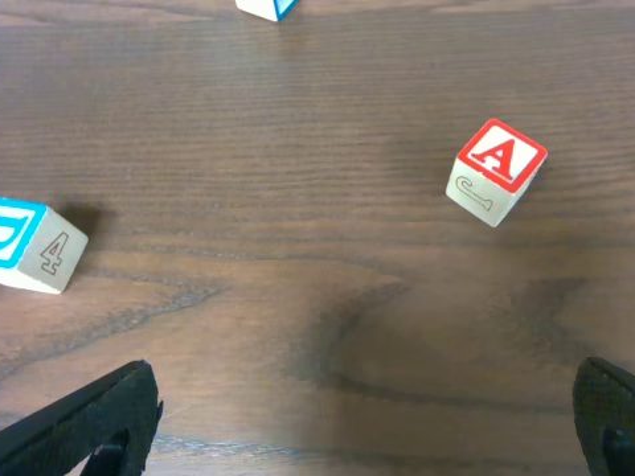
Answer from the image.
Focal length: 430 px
Operator: How far are the tips of the gripper jaws from the block at 20,245? In cm, please.
Robot: 15.6
